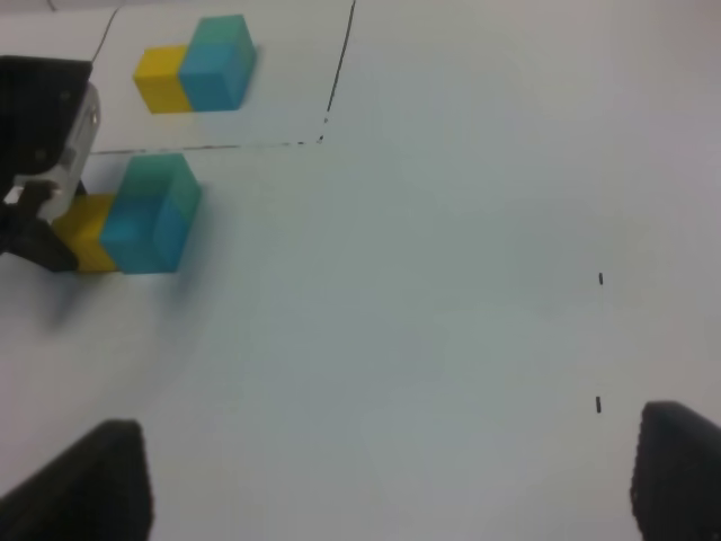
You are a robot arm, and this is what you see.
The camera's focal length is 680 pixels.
the blocks seen at [141, 220] along-axis offset from the gripper tips: 35.3cm
the blocks seen at [141, 220] left-right relation to gripper: left
